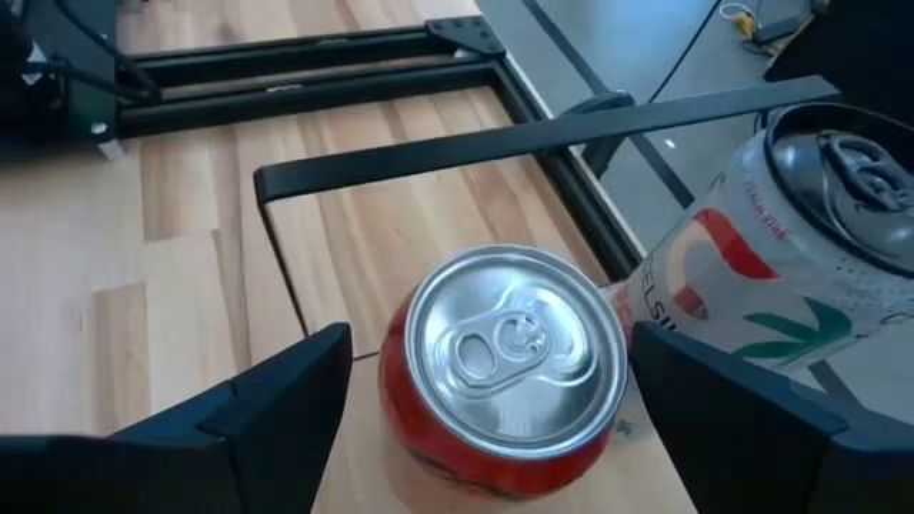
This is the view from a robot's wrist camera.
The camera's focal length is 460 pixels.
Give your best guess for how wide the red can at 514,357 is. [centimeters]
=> roughly 5.8 cm
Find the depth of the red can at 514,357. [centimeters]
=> roughly 10.9 cm
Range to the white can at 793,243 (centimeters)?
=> roughly 10.3 cm
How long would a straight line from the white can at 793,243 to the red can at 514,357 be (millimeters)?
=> roughly 67 mm
